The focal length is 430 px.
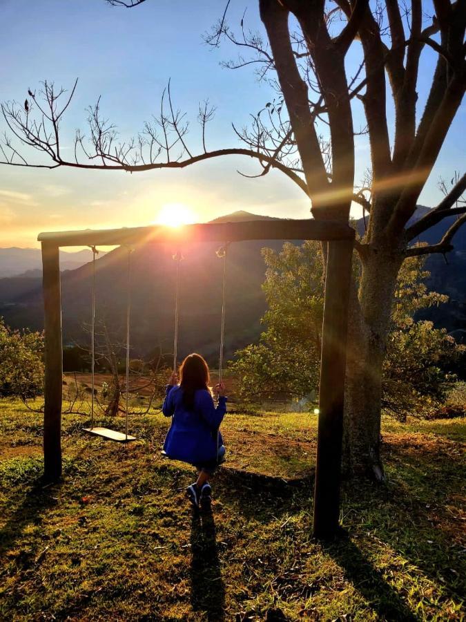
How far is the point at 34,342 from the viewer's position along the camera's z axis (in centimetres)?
1561

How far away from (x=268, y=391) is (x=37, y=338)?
9.98 metres

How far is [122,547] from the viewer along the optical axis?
3.72 meters

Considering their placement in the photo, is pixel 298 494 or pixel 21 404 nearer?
pixel 298 494

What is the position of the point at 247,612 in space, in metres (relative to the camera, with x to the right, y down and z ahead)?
(0.10, 2.06, 2.91)

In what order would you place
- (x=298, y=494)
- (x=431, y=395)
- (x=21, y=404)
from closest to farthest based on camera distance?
(x=298, y=494) → (x=431, y=395) → (x=21, y=404)

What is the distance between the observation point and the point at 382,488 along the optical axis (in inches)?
186

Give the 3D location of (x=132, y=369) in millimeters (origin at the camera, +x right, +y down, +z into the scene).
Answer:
(-3002, 1737, 12688)

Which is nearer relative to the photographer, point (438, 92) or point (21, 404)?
point (438, 92)

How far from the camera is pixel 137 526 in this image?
4070 millimetres

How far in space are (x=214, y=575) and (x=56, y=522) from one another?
1.79 metres

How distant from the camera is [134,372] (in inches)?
445

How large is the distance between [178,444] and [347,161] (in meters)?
3.40

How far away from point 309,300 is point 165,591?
23.5 ft

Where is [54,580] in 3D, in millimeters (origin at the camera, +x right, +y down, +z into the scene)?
(-1381, 2077, 3291)

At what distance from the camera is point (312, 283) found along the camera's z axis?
10.2 meters

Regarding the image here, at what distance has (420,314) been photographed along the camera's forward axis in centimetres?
5847

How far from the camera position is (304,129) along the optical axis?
4570mm

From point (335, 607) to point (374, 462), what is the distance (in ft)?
7.56

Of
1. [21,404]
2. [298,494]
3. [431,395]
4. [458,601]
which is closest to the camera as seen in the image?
[458,601]

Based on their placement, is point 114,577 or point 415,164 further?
point 415,164

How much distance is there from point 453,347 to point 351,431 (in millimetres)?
6181

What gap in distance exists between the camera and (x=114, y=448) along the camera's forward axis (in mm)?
6371
